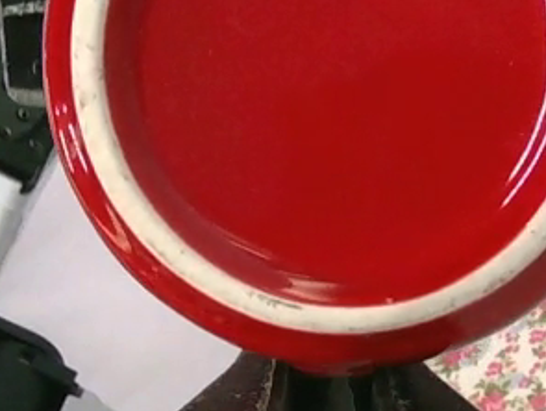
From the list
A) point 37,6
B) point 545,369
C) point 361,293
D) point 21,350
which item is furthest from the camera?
point 545,369

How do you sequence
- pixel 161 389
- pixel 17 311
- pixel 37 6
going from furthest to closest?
1. pixel 161 389
2. pixel 17 311
3. pixel 37 6

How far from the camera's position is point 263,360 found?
10.8 cm

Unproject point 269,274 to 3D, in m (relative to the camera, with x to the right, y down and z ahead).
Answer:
(0.000, 0.010, 0.104)

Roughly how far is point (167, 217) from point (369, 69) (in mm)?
36

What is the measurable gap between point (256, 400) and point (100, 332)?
0.768 m

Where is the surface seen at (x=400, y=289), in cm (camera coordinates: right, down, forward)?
(1.8, 1.2, 10.0)

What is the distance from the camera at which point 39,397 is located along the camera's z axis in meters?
0.488

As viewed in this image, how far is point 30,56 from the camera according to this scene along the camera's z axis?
0.203 metres

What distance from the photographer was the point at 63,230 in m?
0.764

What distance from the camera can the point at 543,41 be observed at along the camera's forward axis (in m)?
0.100

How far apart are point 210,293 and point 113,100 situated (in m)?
0.031

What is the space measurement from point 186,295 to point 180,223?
0.010 metres

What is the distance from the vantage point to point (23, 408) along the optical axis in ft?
1.566

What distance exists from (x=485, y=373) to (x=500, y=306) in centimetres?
63.7

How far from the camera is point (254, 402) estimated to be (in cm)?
9.2

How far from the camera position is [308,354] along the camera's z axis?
101mm

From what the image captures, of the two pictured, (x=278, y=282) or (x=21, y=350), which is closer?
(x=278, y=282)

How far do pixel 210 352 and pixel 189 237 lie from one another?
759 millimetres

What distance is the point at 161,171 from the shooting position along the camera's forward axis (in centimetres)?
10.7

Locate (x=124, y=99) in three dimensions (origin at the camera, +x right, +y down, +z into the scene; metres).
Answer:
(-0.021, -0.015, 0.107)

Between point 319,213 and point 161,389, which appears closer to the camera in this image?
point 319,213

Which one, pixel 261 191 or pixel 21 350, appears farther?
pixel 21 350
